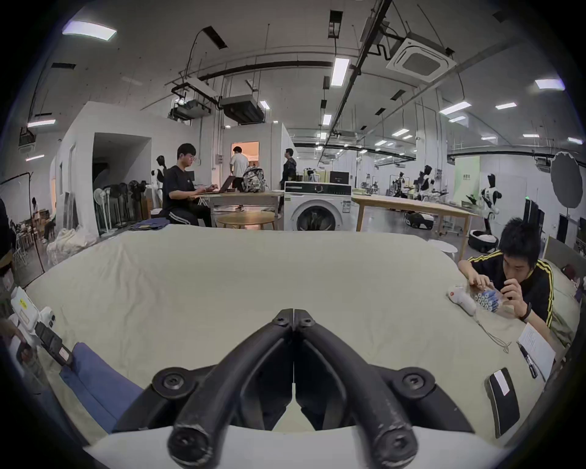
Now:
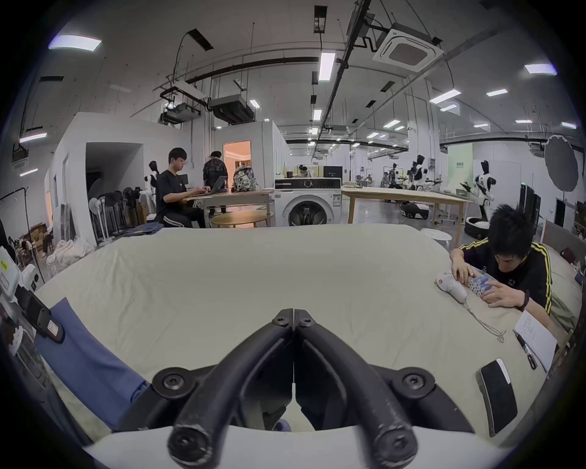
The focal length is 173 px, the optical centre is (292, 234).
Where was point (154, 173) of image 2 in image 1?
[161, 168]
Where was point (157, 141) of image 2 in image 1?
[166, 136]
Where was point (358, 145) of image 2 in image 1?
[365, 152]
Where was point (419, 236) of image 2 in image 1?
[427, 247]
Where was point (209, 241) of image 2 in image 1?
[216, 241]
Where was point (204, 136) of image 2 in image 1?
[212, 134]
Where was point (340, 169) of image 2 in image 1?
[346, 174]
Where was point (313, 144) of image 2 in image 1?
[321, 148]
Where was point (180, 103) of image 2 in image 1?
[191, 99]
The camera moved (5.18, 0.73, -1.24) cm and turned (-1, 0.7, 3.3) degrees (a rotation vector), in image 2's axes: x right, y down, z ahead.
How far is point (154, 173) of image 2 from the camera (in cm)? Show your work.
Match in image 1: (161, 168)
Lens distortion: too large to triangulate
Estimated depth ≈ 288.4 cm
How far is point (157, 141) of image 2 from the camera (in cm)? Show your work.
Match in image 1: (166, 136)
Lens distortion: too large to triangulate
Estimated depth ≈ 378.9 cm
